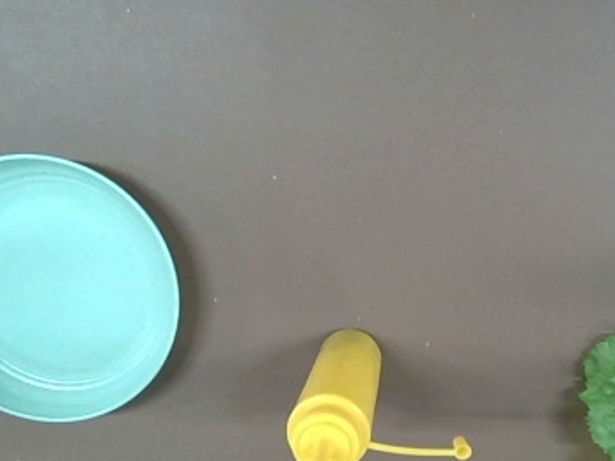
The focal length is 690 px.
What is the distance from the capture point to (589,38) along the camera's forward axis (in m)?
0.458

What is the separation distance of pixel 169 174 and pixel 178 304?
0.307 ft

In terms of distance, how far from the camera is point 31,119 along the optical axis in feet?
1.715

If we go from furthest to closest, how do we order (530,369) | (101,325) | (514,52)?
(101,325) → (530,369) → (514,52)

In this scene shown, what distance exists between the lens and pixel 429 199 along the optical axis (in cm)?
49.0

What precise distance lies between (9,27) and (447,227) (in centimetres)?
33.7

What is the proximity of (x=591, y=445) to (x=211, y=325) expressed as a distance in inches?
12.12

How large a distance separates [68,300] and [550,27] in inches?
15.73

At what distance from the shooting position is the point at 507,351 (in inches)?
19.66

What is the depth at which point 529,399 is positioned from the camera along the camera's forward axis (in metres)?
0.503

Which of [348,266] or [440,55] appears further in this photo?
[348,266]

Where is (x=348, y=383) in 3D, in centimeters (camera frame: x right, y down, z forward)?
(2.5, 9.1, 40.4)

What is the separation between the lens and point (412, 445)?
1.710ft

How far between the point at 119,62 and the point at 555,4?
304mm

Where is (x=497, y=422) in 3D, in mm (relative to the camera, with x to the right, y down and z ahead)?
(146, 149, 509)

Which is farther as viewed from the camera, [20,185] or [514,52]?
[20,185]

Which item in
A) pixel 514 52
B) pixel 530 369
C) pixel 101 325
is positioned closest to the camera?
pixel 514 52

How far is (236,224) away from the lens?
51.3 cm

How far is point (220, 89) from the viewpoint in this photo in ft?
1.639

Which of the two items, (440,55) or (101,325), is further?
(101,325)

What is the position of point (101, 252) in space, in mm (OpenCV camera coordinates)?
(-148, 17, 524)

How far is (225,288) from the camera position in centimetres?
52.2

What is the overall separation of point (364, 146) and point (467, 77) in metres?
0.086
